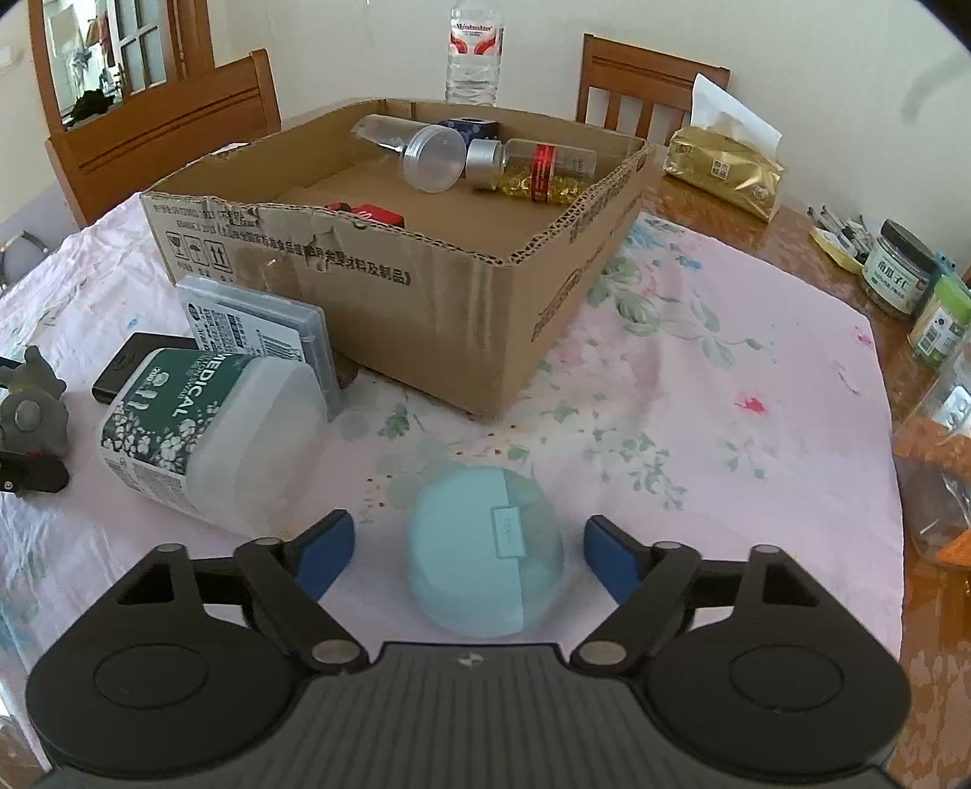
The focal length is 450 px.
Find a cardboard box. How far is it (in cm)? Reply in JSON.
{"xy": [453, 305], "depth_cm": 14.8}
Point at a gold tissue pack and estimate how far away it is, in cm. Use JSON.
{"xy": [713, 162], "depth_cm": 37.1}
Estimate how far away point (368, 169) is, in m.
0.35
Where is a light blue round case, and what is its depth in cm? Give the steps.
Location: (483, 530)
Endpoints: (408, 552), (563, 552)
Apparent size = 563 − 408 = 155 px
True size ≈ 4.5 cm
Distance = focal length × true size ÷ apparent size = 450 × 4.5 ÷ 155 = 13.1 cm
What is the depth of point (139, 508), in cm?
15.6
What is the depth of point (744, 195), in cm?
36.8
